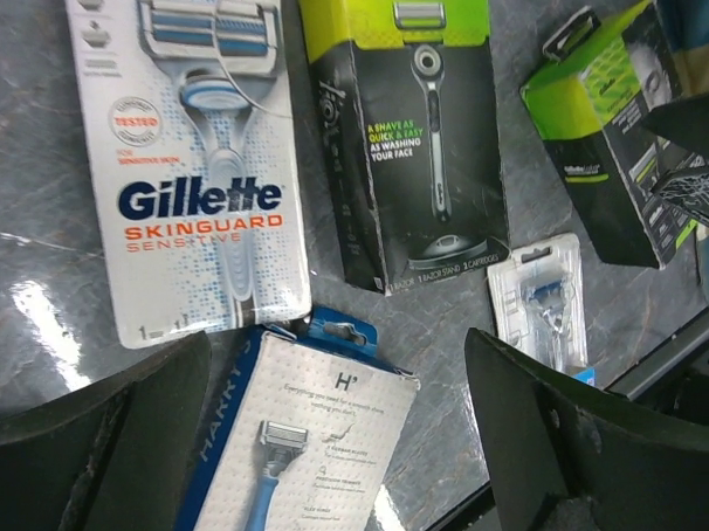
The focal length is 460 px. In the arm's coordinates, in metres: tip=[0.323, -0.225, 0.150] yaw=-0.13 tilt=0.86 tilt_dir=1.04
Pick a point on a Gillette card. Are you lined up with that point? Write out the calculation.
Gillette card: at (194, 176)
Where the gripper would land, going straight down: (250, 296)
Gap right in the picture ≈ -0.028 m
Gap up in the picture ≈ 0.064 m
Picture right, in the arm's axes = (cos(yaw), sin(yaw)) = (cos(-0.13), sin(-0.13)) = (0.992, -0.130)
Picture up, in the arm's axes = (-sin(yaw), cos(yaw)) = (0.130, 0.992)
Move = gap right × picture right + gap up × picture up = -0.028 × (0.992, -0.130) + 0.064 × (0.130, 0.992) = (-0.019, 0.067) m
New position = tip + move = (0.323, -0.225) + (-0.019, 0.067) = (0.304, -0.158) m
Length of the move = √((-0.019)² + 0.067²) = 0.070 m
Lined up (within 0.02 m)? 0.070 ≥ 0.02, so no
